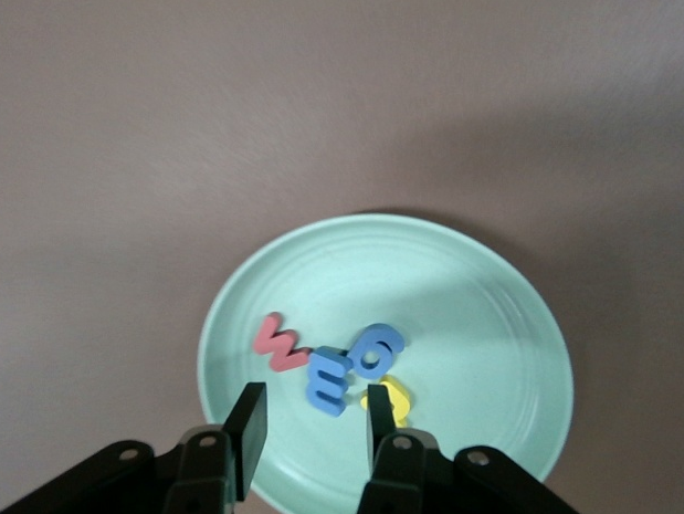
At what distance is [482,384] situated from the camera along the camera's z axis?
24.1cm

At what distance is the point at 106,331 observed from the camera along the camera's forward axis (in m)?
0.277

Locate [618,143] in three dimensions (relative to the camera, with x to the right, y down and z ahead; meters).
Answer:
(0.134, -0.055, 0.206)

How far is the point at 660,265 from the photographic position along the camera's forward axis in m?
0.216

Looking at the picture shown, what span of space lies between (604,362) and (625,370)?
1.2 centimetres

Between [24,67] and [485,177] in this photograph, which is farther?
[24,67]

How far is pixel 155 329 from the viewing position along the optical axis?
0.271 meters

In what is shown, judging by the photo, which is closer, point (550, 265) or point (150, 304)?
point (550, 265)

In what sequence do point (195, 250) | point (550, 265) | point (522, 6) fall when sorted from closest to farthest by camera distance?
point (522, 6) < point (550, 265) < point (195, 250)

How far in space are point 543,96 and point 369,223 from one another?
104 mm

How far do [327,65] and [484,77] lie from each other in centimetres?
7.8

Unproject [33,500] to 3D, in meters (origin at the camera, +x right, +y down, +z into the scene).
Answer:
(-0.066, 0.052, 0.092)

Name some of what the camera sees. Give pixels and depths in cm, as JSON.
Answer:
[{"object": "pale mint-green plate", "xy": [483, 321], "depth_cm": 23.0}]

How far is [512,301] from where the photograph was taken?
0.216m

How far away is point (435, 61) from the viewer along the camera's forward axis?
209mm

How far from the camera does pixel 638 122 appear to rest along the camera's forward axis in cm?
20.2

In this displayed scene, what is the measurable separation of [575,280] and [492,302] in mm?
45

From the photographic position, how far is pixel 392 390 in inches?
9.64
